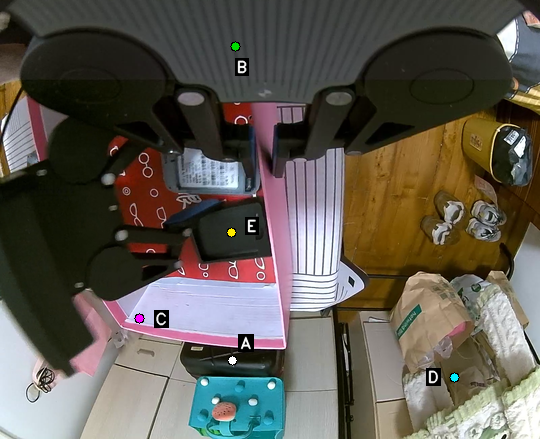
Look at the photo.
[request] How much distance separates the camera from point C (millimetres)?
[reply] 272 millimetres.
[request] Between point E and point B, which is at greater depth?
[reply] Point E.
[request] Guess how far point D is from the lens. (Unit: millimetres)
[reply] 760 millimetres.
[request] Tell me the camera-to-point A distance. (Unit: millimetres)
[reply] 748 millimetres.
